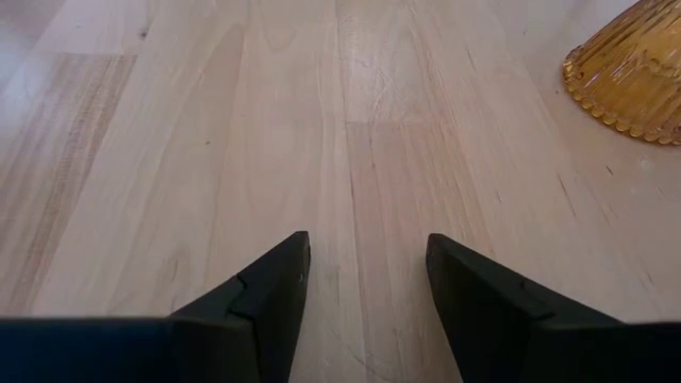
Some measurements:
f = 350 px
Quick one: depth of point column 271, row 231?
4.6 inches
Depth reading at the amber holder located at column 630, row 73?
5.8 inches
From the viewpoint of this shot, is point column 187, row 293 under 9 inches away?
Yes
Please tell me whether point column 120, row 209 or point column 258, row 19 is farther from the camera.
Point column 258, row 19
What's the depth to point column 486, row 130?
5.8 inches
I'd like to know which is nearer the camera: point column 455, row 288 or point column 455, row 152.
Point column 455, row 288
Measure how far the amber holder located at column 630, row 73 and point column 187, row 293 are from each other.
7.6 inches
